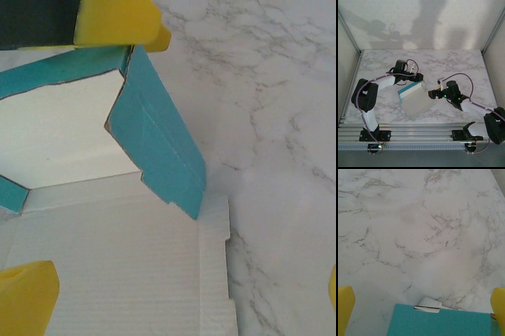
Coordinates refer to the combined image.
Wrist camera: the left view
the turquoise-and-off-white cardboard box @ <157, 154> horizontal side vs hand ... Left.
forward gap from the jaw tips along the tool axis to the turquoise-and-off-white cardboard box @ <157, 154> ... 7.5 cm.
